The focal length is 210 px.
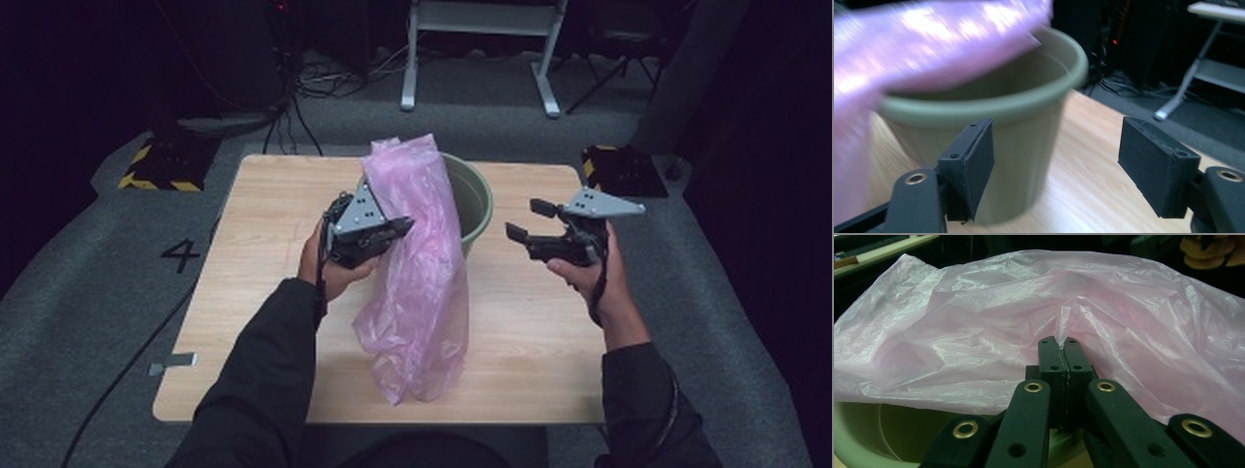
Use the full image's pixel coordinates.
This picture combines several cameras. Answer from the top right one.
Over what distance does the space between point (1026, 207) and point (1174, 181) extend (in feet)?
0.764

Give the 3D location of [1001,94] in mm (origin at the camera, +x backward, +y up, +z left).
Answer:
(-344, 35, 60)

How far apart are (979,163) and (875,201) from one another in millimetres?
298

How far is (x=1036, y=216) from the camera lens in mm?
276

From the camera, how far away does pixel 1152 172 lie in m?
0.078

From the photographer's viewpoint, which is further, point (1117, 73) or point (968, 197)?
point (1117, 73)

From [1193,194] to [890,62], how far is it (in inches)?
8.21

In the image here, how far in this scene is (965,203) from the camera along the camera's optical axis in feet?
0.233

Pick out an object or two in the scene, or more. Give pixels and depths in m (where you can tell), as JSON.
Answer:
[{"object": "blurred pink bag", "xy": [931, 39]}, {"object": "green pot", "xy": [1028, 131], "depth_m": 0.170}]

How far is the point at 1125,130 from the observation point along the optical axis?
9.8 centimetres

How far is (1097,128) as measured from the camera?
1.399 feet

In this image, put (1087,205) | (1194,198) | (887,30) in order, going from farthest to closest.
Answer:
1. (1087,205)
2. (887,30)
3. (1194,198)

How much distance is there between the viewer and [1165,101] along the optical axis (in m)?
1.752

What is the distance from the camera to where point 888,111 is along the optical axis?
14.9cm

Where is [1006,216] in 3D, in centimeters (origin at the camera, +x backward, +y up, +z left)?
(-25.8, -12.3, 4.0)

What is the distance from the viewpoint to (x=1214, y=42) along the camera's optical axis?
58.10 inches

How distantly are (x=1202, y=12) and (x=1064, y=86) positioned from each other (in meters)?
1.397

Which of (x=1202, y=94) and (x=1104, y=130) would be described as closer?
(x=1104, y=130)
